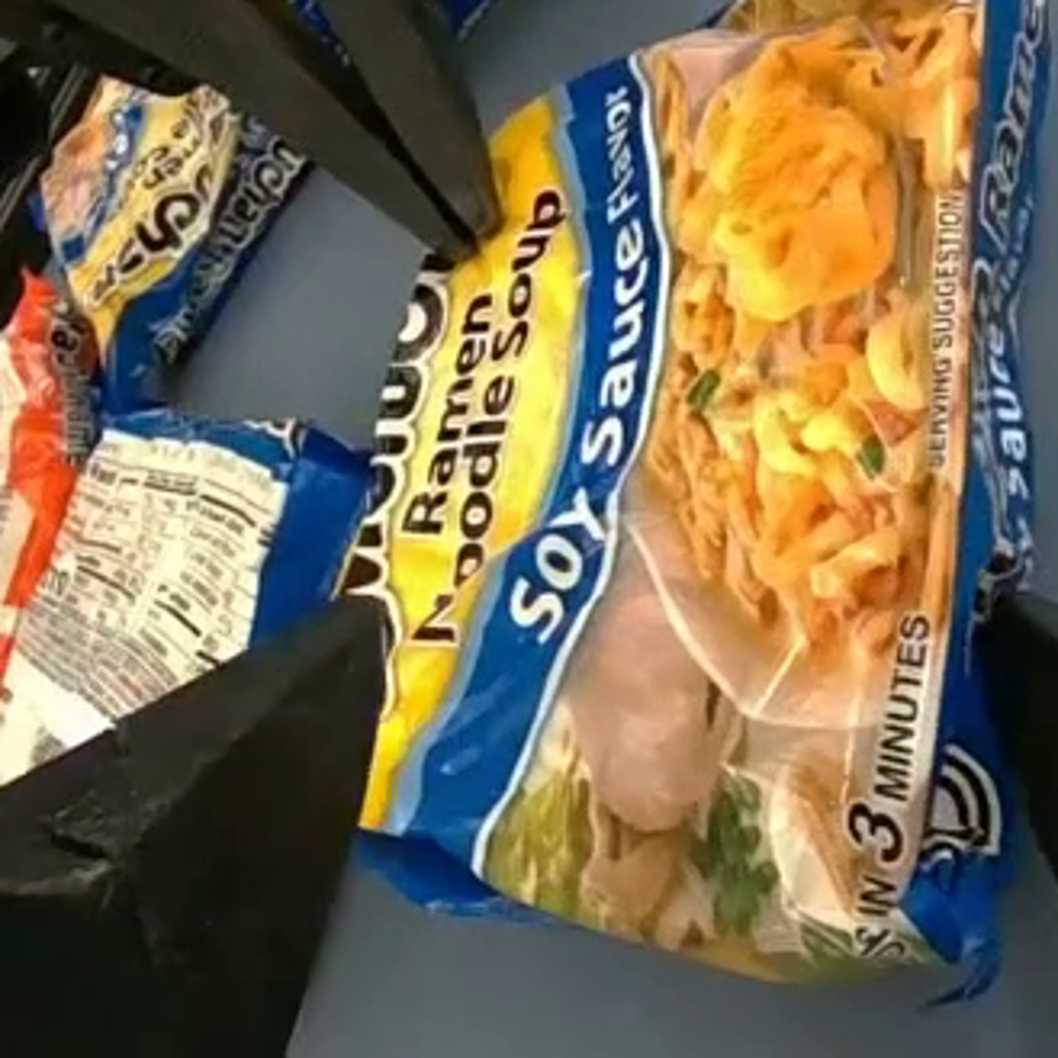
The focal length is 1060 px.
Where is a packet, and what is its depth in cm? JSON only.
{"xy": [693, 548], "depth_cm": 11.9}
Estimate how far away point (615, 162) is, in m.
0.15
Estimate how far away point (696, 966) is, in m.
0.13
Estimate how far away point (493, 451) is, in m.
0.15
